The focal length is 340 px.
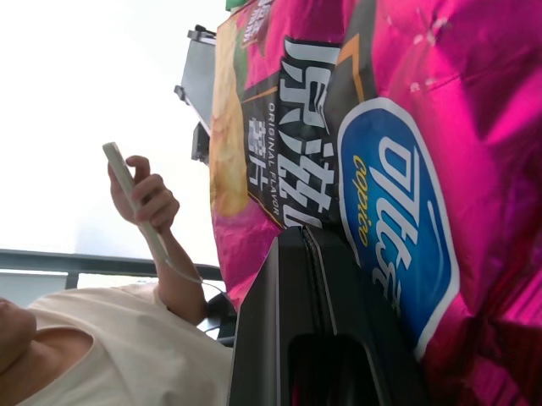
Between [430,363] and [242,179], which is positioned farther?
[242,179]

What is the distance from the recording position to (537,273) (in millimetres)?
53

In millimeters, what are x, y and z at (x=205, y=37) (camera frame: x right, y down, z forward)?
(-113, -295, 584)

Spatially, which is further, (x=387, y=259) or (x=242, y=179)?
(x=242, y=179)

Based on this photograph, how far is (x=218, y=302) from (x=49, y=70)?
71.3 cm

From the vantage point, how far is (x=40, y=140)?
86.7 cm

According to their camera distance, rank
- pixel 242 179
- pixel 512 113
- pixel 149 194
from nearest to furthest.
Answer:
pixel 512 113 < pixel 242 179 < pixel 149 194

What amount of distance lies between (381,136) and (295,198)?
4.1 centimetres

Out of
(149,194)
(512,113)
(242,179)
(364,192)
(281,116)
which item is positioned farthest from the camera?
(149,194)

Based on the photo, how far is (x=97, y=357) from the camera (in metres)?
0.433

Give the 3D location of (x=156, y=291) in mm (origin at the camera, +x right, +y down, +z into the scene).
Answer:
(-222, 172, 650)

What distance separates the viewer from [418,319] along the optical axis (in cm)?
6.4

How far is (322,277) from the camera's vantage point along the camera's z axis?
0.071 metres

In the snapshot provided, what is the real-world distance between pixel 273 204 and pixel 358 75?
0.055m

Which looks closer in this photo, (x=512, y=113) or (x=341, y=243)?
(x=512, y=113)

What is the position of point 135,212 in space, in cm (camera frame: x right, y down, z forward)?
(-17.5, 1.2, 43.5)

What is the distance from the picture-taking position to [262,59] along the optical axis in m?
0.111

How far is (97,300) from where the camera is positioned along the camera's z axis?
1.898ft

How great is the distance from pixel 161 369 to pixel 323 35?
0.478 meters

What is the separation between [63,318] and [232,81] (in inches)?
20.76

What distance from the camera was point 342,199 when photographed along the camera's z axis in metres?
0.087

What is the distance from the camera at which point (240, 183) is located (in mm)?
140
